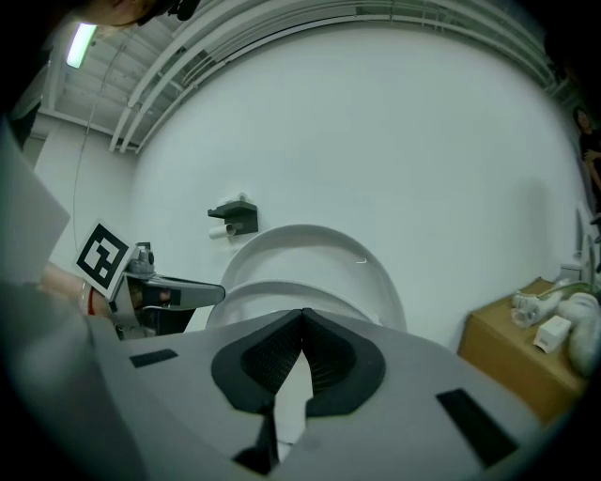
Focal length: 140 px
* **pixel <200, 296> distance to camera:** 13cm
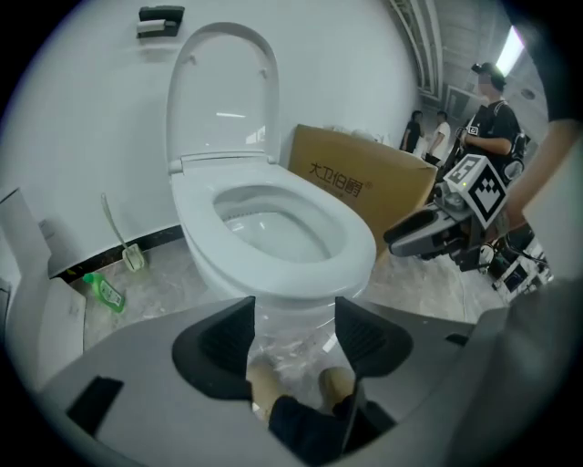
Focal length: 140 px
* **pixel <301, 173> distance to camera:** 85cm
